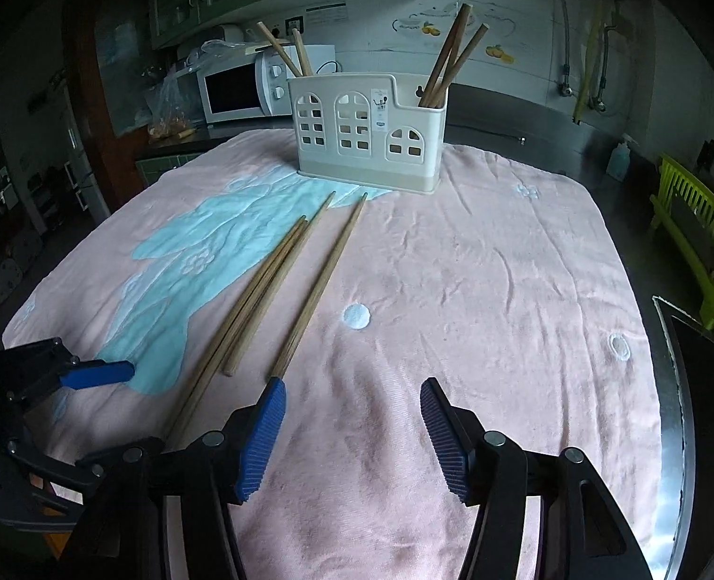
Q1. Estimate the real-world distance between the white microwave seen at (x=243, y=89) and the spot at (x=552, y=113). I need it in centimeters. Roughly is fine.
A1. Best guess: 104 centimeters.

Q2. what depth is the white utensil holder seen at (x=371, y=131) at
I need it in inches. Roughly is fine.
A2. I'd estimate 12 inches.

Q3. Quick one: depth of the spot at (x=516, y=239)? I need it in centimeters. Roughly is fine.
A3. About 27 centimeters from the camera.

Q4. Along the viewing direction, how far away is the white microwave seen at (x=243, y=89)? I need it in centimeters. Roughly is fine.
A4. The depth is 75 centimeters.

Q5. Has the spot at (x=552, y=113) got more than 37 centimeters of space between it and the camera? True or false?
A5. true

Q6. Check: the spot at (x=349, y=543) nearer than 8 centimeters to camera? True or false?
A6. false

